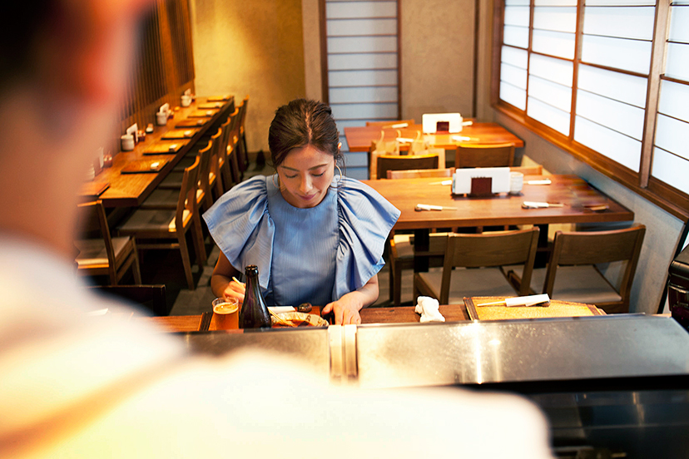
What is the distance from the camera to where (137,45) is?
1.18 ft

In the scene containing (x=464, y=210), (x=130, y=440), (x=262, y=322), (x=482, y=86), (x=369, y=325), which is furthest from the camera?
(x=482, y=86)

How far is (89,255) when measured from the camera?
3.25 metres

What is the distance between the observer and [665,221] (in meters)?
2.71

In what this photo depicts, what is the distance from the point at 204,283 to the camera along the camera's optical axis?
4020 millimetres

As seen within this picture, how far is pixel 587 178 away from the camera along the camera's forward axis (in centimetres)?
367

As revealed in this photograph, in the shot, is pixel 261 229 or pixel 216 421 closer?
pixel 216 421

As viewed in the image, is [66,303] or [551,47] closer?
[66,303]

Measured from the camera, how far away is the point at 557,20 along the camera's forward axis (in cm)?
423

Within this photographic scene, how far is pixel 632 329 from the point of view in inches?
27.9

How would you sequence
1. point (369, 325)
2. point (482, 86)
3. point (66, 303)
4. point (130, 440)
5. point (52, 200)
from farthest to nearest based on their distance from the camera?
1. point (482, 86)
2. point (369, 325)
3. point (130, 440)
4. point (66, 303)
5. point (52, 200)

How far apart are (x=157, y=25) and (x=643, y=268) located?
5734 mm

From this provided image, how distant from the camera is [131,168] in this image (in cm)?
412

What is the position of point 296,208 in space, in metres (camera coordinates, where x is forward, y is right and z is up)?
(1.72, -0.15, 0.07)

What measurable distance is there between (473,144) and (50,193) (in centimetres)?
420

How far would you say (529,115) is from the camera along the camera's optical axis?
4.90m

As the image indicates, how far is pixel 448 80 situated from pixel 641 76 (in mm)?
3660

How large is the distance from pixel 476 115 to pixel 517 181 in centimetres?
338

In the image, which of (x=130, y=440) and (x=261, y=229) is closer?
(x=130, y=440)

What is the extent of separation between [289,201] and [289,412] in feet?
3.76

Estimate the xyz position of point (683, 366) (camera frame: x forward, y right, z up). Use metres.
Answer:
(0.66, 0.41, -0.16)

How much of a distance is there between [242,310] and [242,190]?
509 mm

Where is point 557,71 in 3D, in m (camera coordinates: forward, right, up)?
(4.24, 1.65, 1.22)
